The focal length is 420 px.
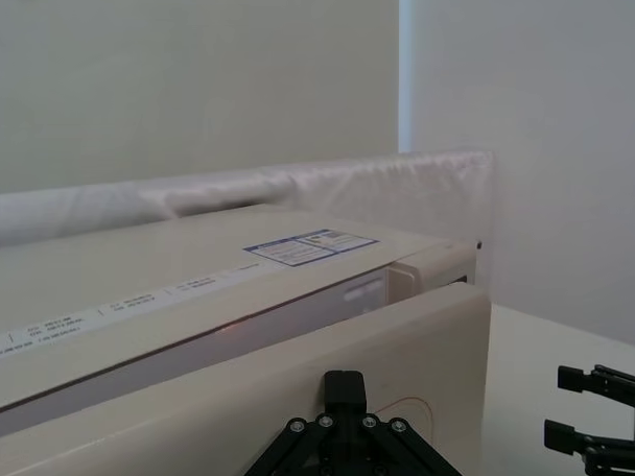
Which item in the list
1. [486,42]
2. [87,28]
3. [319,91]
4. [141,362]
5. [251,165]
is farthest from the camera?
[486,42]

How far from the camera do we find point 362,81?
0.84m

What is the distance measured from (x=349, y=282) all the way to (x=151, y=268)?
136mm

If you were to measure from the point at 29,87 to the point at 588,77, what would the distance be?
88.9 centimetres

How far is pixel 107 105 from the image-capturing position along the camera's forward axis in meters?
0.51

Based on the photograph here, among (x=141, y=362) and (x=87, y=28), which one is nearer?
(x=141, y=362)

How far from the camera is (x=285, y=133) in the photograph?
28.24 inches

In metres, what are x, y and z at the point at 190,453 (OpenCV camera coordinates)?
(-0.045, 0.076, 0.146)

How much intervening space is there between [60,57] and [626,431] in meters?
0.77

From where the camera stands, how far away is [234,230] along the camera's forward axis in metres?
0.39

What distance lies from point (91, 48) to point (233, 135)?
0.22 meters

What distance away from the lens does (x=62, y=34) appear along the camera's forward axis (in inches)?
18.19

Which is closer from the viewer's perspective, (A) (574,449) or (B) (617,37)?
(A) (574,449)

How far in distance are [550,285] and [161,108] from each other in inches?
32.79

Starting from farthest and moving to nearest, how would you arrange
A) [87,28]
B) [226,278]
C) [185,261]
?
[87,28], [185,261], [226,278]

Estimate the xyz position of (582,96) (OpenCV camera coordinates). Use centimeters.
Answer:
(50.2, -26.9, 77.4)

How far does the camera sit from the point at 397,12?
34.98 inches

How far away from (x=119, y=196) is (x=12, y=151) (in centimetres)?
14.2

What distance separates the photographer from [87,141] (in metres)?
0.50

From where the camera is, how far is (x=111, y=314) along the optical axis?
211 mm

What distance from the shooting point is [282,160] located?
721mm

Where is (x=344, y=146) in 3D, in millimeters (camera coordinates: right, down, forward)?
(54, -184, 833)

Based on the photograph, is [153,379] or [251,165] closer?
[153,379]
